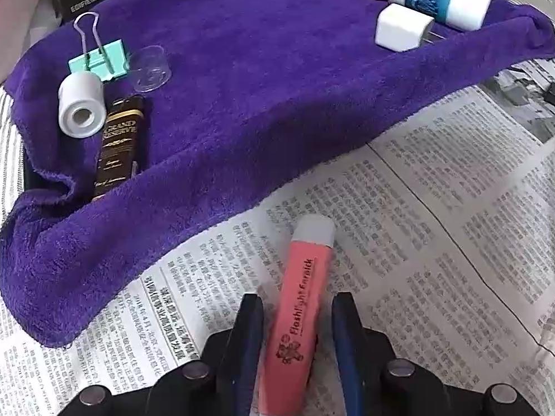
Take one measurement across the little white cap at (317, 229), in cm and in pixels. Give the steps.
Actual size ≈ 1.6 cm
Opposite edges: (295, 225), (334, 232)
Size in the image = √((334 − 295)² + (232 − 225)²) = 40 px
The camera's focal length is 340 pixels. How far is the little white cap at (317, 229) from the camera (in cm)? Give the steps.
Distance from the camera = focal length × actual size / size in the image = 340 × 1.6 / 40 = 13.6 cm
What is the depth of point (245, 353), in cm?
8.5
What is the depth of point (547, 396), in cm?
9.7
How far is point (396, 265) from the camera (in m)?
0.13
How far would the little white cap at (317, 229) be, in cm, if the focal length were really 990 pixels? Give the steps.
Distance from the camera = focal length × actual size / size in the image = 990 × 1.6 / 40 = 39.6 cm
